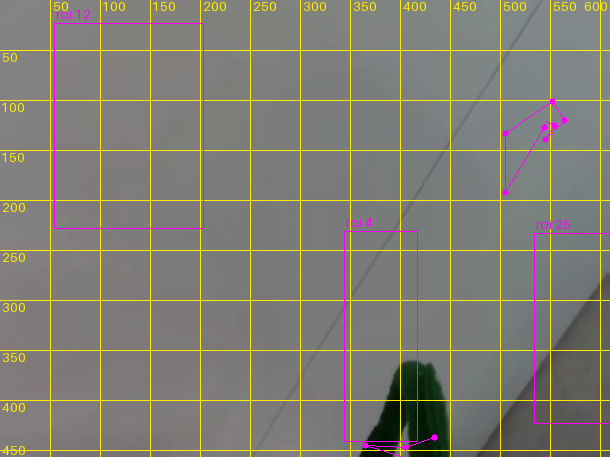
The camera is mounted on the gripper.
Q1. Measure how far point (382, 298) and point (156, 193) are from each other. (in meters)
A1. 0.239 metres

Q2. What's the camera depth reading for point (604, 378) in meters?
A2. 1.032 metres

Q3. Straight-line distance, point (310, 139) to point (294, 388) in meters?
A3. 0.197 metres

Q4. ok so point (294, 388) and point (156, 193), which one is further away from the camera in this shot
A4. point (294, 388)

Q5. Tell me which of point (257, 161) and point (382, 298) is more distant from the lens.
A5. point (382, 298)

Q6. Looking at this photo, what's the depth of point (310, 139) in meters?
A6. 0.283 metres

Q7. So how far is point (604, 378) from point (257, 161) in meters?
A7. 0.992 metres

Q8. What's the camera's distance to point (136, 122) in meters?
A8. 0.211 metres

